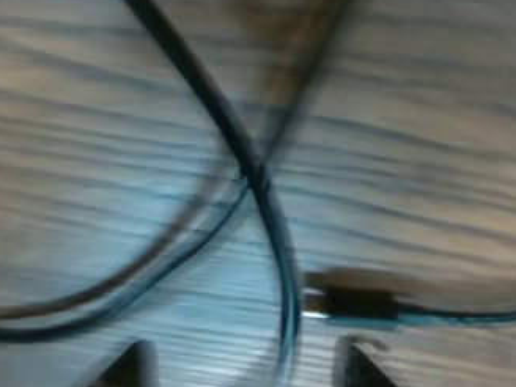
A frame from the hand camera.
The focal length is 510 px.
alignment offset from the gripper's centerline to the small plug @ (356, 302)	right: 3.4 cm, then down: 3.0 cm
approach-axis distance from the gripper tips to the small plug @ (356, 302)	5.6 cm
